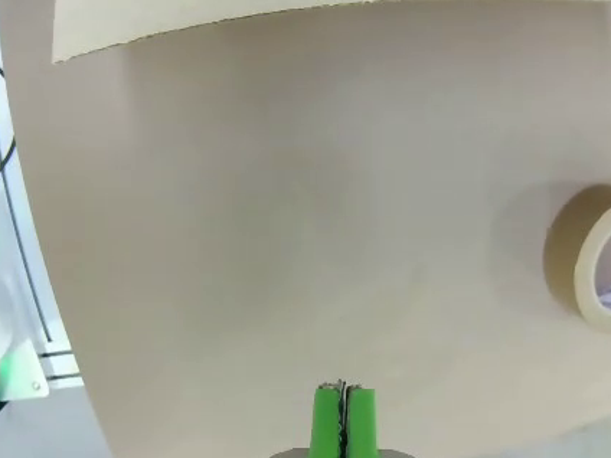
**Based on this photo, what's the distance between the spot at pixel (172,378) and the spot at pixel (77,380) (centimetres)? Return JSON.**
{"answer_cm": 22.9}

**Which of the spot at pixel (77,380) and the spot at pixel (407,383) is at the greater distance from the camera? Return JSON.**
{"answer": "spot at pixel (77,380)"}

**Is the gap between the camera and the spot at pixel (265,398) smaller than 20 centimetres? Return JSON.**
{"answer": false}

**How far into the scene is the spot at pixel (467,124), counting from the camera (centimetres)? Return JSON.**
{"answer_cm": 36.3}

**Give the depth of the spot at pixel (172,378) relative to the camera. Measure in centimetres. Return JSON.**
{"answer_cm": 39.6}

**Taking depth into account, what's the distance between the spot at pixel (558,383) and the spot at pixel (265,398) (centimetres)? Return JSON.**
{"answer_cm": 26.8}

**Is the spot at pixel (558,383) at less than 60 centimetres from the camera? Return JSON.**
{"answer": true}

